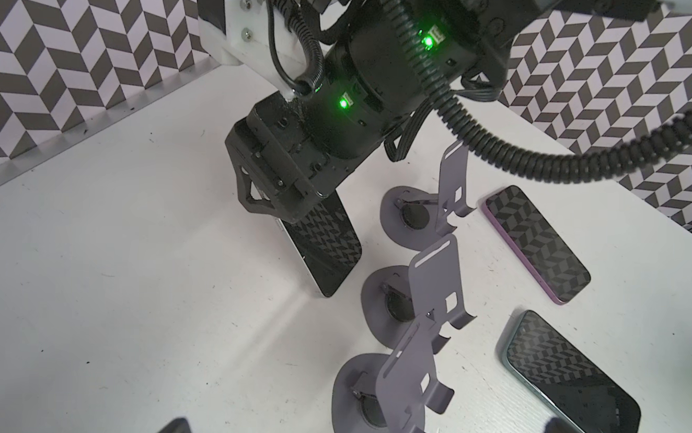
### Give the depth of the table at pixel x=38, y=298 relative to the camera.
Its depth is about 29.2 cm.

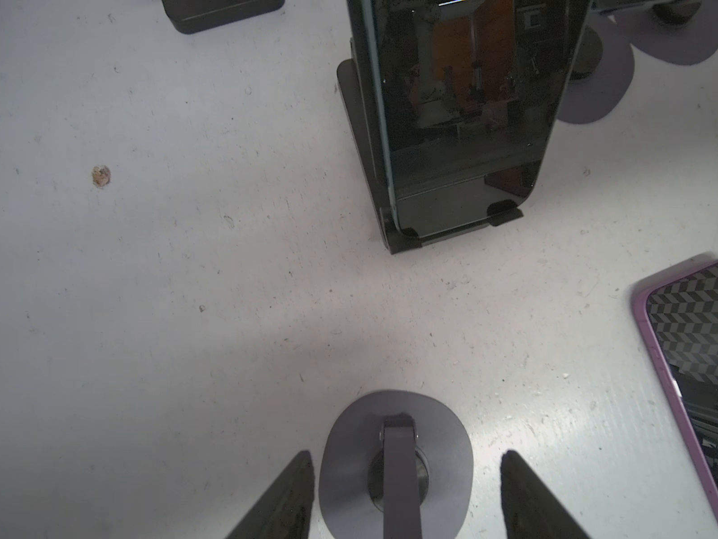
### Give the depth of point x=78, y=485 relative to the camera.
Its depth is about 17.0 cm.

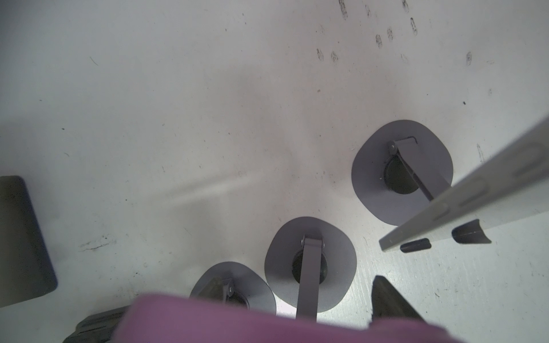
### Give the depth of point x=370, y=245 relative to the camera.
Its depth is about 17.6 cm.

